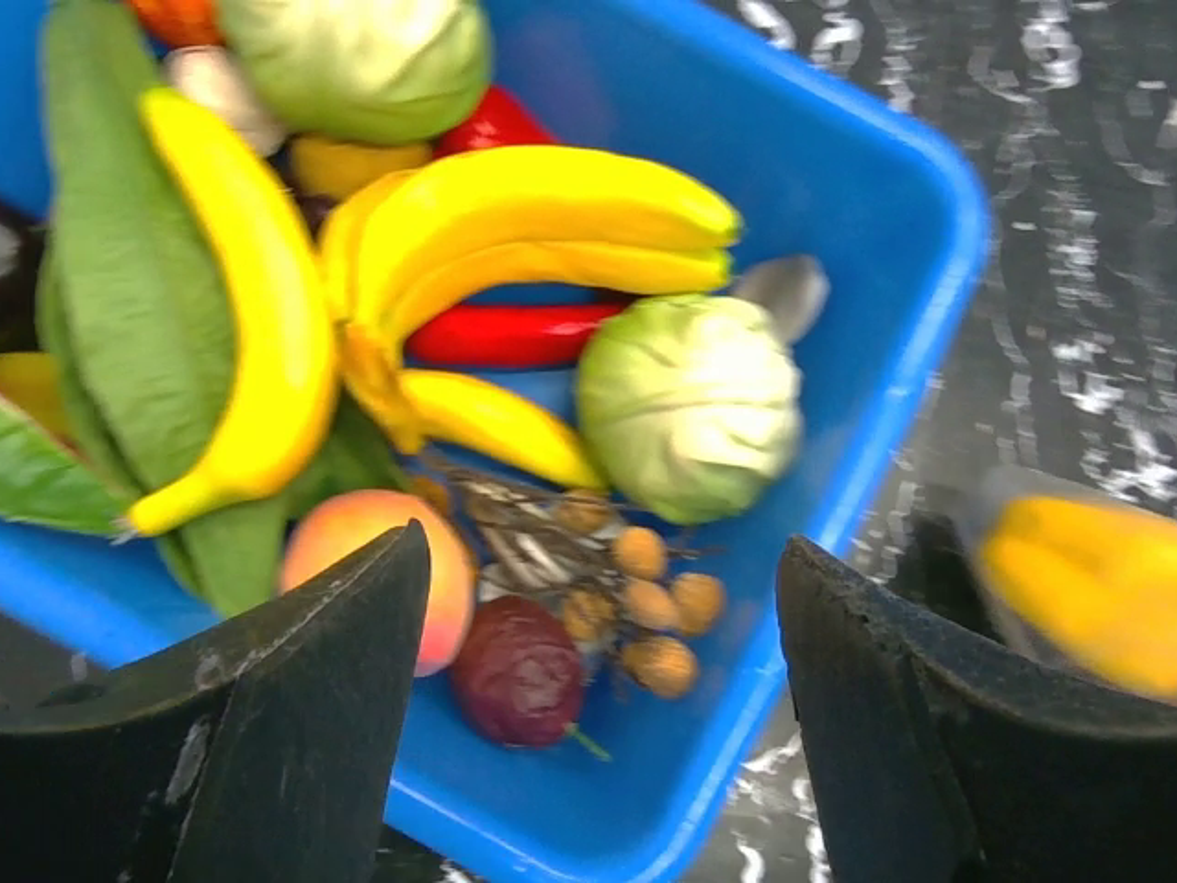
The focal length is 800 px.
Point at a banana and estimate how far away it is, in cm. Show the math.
Location: (479, 418)
Endpoints: (493, 456), (516, 394)
Size in the image = √((516 - 493)² + (456 - 394)²) = 66 px
Actual size ≈ 3.0 cm
Distance = focal length × actual size / size in the image = 800 × 3.0 / 66 = 36.4 cm
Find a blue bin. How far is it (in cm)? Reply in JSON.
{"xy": [648, 81], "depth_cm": 32.9}
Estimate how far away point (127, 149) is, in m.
0.291
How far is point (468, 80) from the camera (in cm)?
30.2
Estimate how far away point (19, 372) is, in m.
0.318
